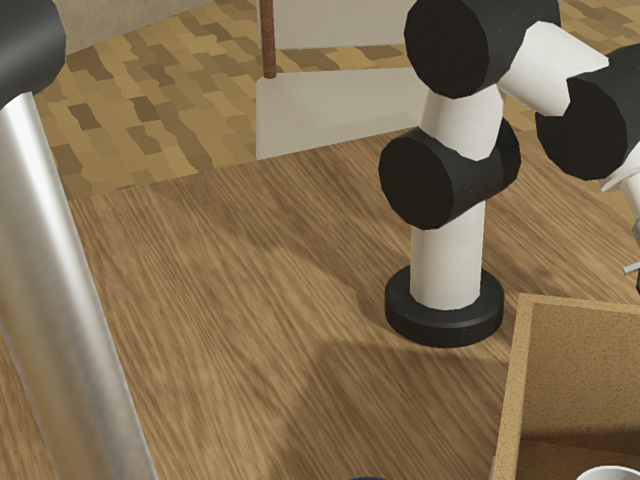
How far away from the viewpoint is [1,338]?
4.144ft

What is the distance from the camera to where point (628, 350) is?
1.008 meters

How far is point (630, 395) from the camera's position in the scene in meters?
1.034

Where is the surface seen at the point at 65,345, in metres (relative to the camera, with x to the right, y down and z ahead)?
(-0.125, 0.052, 0.538)

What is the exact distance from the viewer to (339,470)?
3.502ft

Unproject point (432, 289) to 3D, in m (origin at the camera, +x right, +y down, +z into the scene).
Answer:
(0.125, 0.055, 1.219)

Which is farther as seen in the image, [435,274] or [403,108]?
[403,108]

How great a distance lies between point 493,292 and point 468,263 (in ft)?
0.234

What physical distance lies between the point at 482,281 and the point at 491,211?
224 mm

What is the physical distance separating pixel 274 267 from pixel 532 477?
1.506 ft

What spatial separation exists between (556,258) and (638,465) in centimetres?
37.2

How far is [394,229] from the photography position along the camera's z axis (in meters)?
1.444

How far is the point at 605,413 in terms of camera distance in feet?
3.451

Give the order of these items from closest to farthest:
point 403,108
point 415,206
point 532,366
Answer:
point 532,366
point 415,206
point 403,108

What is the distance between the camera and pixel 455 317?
1.216m

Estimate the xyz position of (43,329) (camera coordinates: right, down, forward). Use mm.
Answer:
(-134, 43, 532)

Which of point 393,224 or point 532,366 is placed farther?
point 393,224

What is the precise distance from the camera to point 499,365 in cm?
119.8

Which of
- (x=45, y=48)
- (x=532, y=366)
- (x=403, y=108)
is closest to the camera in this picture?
(x=45, y=48)

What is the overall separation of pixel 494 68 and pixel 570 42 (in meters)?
0.087

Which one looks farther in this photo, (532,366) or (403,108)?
(403,108)

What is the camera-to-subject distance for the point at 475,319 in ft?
3.979

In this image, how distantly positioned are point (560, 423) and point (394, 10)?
4.485ft
